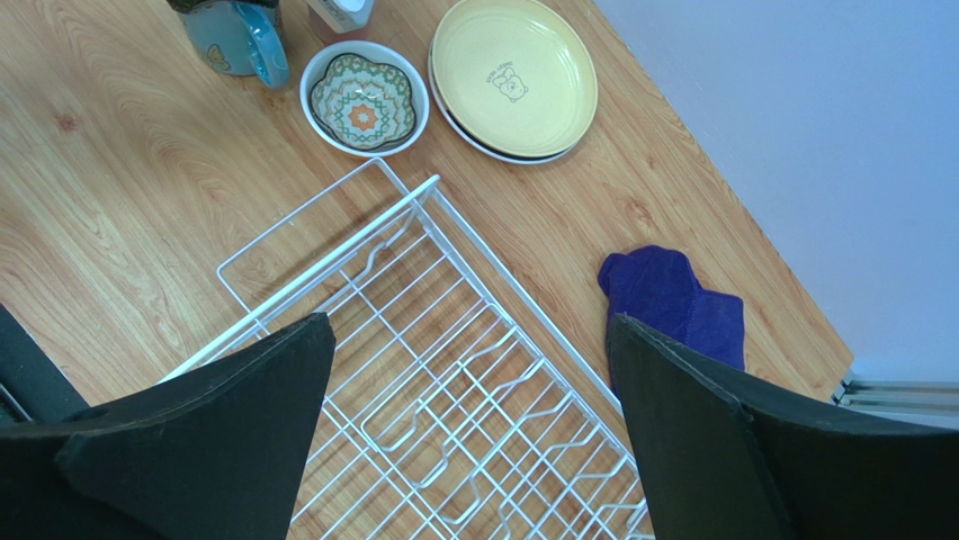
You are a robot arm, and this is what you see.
Prompt: one word, left or right: which side of the blue mug is the dish rack at (464, 450) on in the picture?
Response: right

Prompt: Does the purple cloth at (651, 286) have to shift right or left so it's in the horizontal middle of the photo?
Response: left

Prompt: which way does the dish rack at (464, 450) move in the image to get to the purple cloth at (651, 286), up or down?
Response: up

Prompt: I need the patterned bowl at (360, 96) at the purple cloth at (651, 286). Do I move it left or right in the picture?
Response: right

Prompt: For the patterned bowl at (360, 96) to reach the dish rack at (464, 450), which vertical direction in the image does it need to move?
Response: down

Prompt: Considering the gripper fingers open to 210 mm, is the patterned bowl at (360, 96) too wide to fit between them? (yes/no)
Response: no

Prompt: In the image, does the blue mug appear up or down from the purple cloth at (651, 286)?
Response: up

